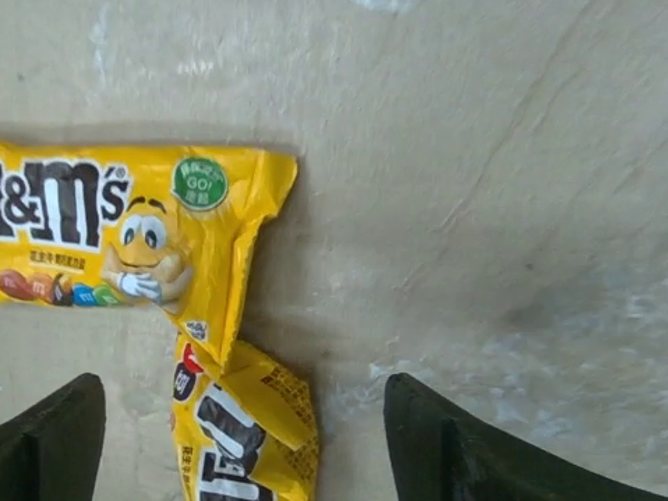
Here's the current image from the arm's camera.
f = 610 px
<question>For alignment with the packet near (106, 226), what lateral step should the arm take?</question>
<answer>0.041 m to the left</answer>
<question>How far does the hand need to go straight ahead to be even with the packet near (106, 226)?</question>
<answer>0.052 m</answer>
